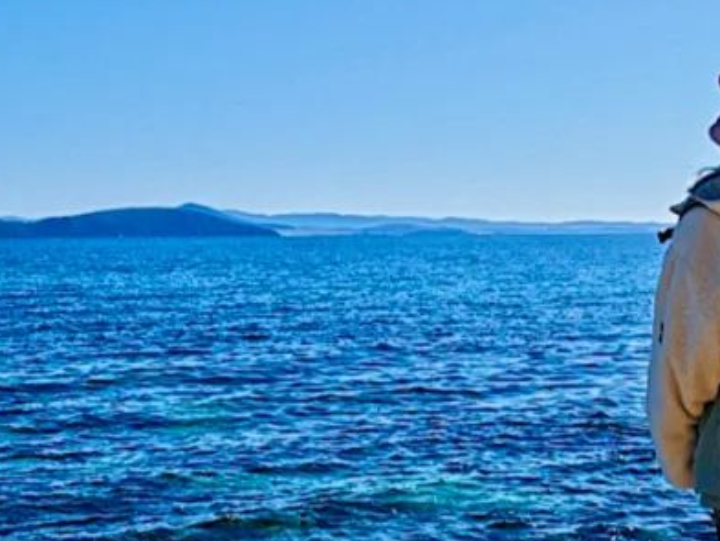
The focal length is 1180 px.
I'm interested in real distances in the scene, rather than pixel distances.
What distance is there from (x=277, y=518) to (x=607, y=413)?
11.0 meters

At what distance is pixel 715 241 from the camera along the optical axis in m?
4.57

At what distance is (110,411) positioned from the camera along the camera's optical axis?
2544cm

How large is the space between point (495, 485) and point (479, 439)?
403cm

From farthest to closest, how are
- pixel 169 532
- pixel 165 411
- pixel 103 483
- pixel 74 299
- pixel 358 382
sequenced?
pixel 74 299
pixel 358 382
pixel 165 411
pixel 103 483
pixel 169 532

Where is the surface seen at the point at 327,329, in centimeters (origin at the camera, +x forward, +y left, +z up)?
(4719, 126, -234)

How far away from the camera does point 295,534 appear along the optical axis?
1475 cm

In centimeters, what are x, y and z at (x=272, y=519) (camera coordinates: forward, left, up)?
(1553, 113, -326)

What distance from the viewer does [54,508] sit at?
16.5 meters

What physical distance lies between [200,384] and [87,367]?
535 cm

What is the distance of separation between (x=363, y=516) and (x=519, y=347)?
24488 millimetres

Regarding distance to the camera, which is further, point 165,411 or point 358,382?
point 358,382

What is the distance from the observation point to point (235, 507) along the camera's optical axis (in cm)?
1630

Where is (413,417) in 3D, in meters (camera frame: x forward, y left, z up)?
(24.30, -1.12, -3.02)

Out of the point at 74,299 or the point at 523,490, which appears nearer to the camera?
the point at 523,490

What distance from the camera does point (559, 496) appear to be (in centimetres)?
1683

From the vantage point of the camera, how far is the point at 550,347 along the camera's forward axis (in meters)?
39.6

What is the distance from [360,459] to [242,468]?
200cm

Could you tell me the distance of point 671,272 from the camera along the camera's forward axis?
4.75 metres

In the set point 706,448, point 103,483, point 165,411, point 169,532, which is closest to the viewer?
point 706,448

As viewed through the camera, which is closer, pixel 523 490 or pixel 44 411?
pixel 523 490

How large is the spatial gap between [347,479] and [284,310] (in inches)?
1556

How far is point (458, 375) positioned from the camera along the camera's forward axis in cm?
3177
